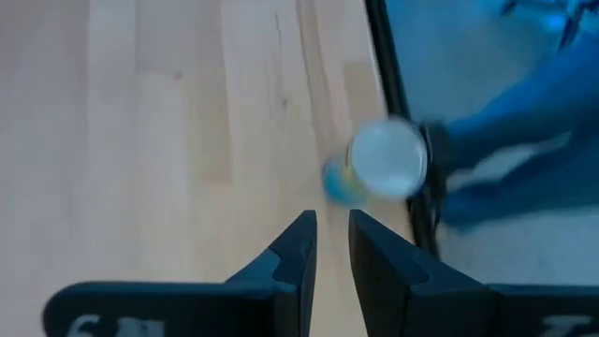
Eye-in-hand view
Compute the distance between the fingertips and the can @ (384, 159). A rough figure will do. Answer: Approximately 150 millimeters.
